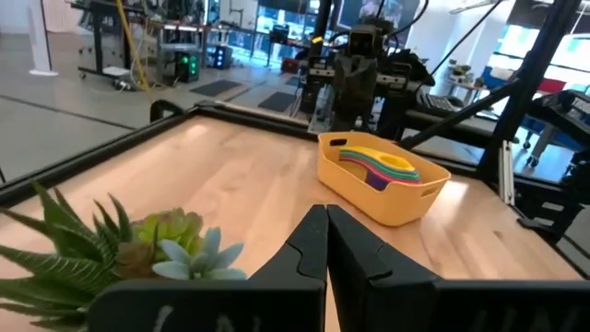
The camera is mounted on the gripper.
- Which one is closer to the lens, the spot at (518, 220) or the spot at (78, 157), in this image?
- the spot at (78, 157)
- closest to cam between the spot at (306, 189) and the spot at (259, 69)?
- the spot at (306, 189)
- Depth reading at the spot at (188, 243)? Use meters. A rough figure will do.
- roughly 0.23 m
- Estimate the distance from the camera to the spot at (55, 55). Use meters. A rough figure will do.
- roughly 4.67 m
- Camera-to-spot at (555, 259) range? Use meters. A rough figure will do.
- roughly 0.45 m
